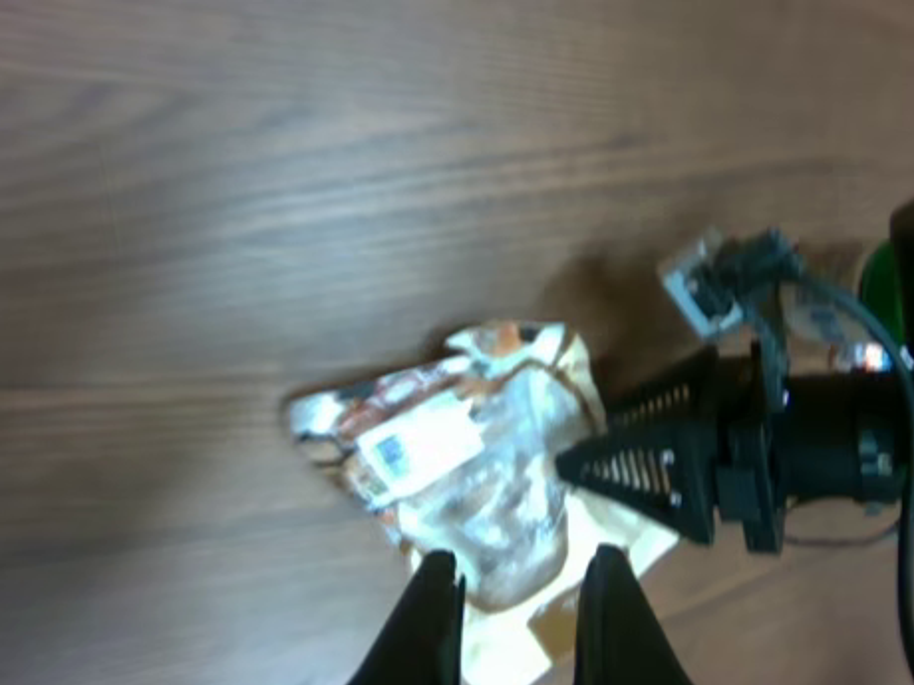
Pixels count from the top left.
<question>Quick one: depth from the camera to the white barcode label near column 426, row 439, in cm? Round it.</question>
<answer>30</answer>
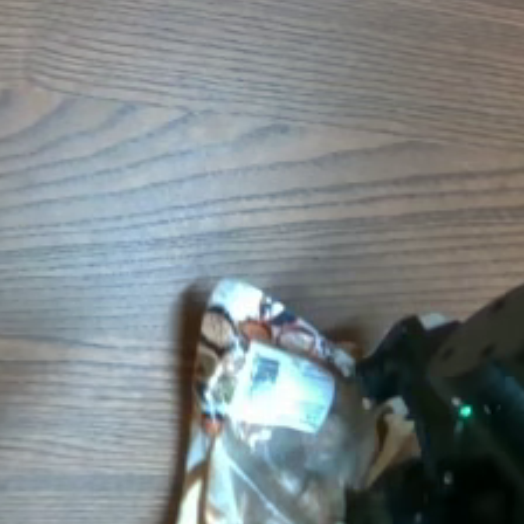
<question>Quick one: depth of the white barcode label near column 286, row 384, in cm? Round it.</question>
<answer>39</answer>
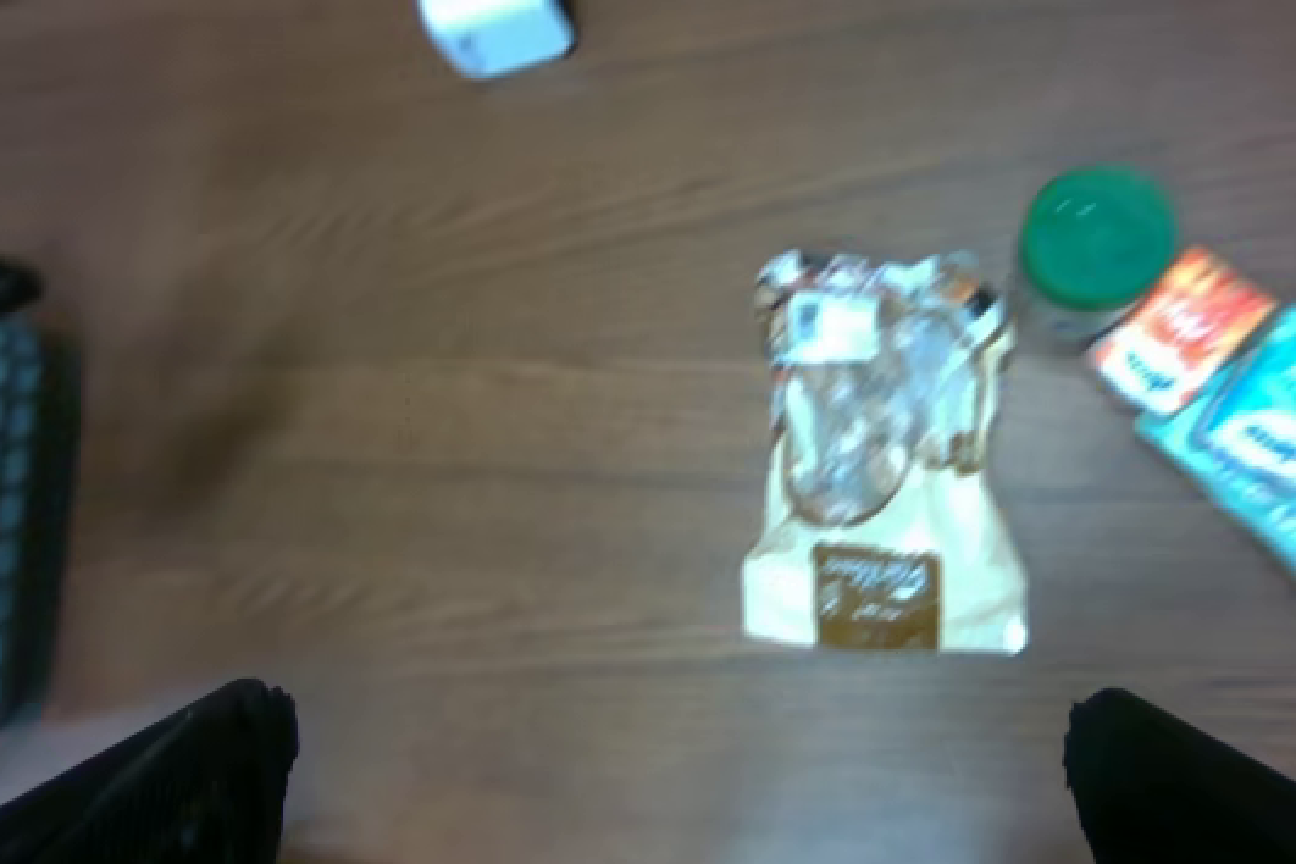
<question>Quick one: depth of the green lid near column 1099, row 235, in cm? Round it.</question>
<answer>36</answer>
